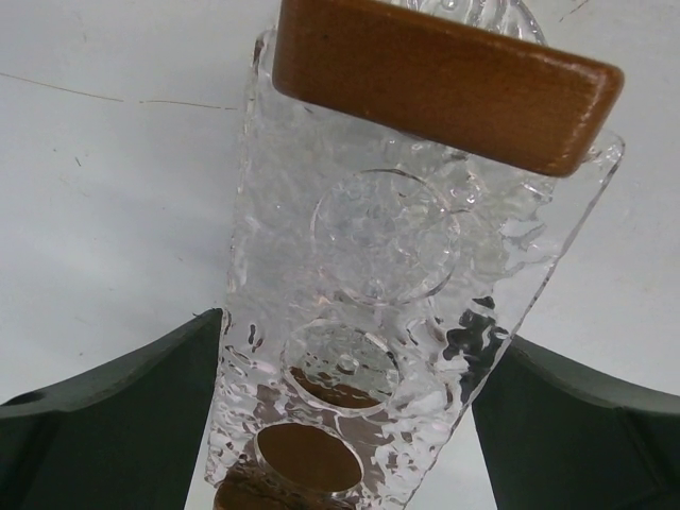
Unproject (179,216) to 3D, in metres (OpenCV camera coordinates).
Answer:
(-0.080, -0.020, 0.200)

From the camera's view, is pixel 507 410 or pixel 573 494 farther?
pixel 507 410

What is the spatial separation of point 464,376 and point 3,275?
0.282 metres

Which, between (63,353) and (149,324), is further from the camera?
(63,353)

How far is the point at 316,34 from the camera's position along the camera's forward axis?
0.246 feet

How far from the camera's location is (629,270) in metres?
0.158

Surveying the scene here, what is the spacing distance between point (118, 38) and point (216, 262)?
104 mm

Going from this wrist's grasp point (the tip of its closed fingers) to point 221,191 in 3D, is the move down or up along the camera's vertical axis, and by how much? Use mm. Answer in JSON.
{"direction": "up", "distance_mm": 48}

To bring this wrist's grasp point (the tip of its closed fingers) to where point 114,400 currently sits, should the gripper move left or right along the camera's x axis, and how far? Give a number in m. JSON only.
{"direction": "left", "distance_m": 0.041}

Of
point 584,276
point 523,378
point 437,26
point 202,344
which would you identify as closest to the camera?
point 437,26

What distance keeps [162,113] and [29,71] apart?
0.066 m

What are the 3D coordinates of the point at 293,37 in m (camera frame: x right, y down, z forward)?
(-0.009, -0.041, 0.077)

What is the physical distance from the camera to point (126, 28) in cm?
16.3

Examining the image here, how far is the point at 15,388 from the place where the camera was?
31.6 cm

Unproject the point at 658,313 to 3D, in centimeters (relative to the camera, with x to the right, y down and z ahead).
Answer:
(12.5, 2.2, 16.4)

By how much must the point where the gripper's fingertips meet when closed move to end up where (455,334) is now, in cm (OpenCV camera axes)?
(3.3, 0.4, -3.4)

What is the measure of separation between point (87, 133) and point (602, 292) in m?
0.236

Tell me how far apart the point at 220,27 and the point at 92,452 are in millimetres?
146

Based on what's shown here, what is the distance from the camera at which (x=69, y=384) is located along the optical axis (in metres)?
0.084

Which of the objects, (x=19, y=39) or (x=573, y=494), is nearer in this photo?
(x=573, y=494)

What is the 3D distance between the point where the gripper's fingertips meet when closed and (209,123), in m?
0.095

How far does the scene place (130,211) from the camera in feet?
0.679

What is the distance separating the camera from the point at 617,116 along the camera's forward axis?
0.136 metres

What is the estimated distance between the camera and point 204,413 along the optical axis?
0.129 m

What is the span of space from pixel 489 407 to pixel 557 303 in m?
0.079

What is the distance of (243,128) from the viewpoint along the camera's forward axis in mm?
171

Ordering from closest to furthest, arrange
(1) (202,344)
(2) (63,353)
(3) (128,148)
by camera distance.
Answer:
(1) (202,344), (3) (128,148), (2) (63,353)
